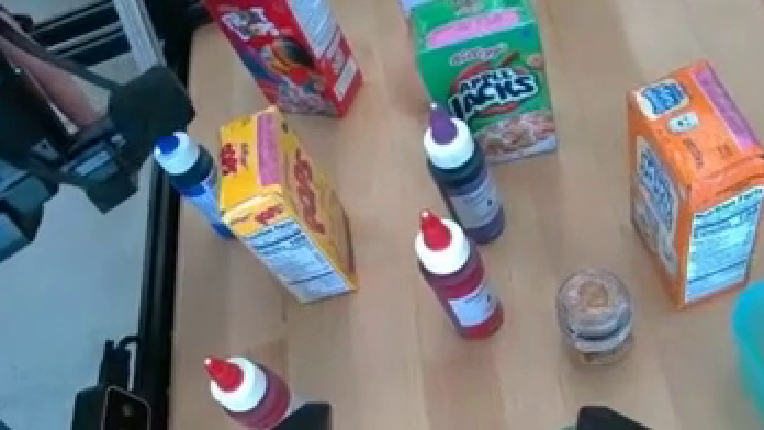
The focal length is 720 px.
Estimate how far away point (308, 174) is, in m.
0.463
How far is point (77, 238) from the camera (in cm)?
188.0
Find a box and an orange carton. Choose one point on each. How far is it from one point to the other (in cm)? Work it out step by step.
Box: at (268, 5), depth ≈ 49.3 cm
Orange carton: at (697, 152), depth ≈ 32.7 cm
Gap in the image plane ≈ 26.6 cm
Depth gap = 49.3 − 32.7 = 16.6 cm
Distance = √(gap in the image plane² + depth gap²) = √(26.6² + 16.6²) = 31.4 cm
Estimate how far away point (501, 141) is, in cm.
49.2
